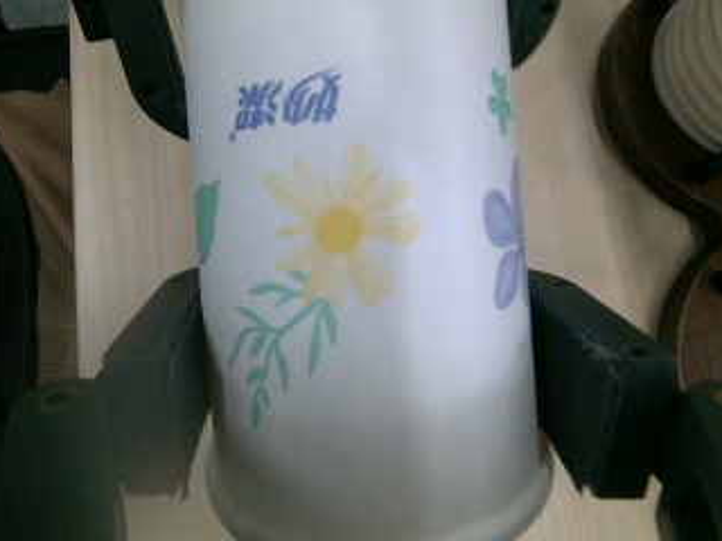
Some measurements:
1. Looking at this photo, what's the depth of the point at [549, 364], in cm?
7.6 centimetres from the camera.
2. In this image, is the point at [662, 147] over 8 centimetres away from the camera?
Yep
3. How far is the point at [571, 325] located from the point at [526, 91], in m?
I'd say 0.140 metres.
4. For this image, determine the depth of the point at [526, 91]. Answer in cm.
The point at [526, 91] sits about 18.7 centimetres away.
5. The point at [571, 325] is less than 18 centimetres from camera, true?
Yep
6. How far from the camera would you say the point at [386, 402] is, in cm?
5.7 centimetres.
